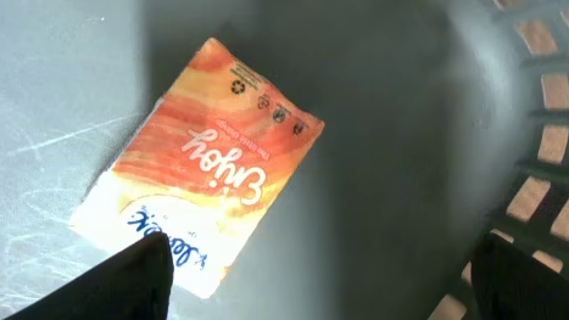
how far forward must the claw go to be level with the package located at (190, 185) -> Around 4 centimetres
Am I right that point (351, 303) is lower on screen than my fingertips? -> Yes
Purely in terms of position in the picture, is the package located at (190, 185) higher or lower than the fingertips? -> Higher
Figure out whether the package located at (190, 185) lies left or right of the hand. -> Left
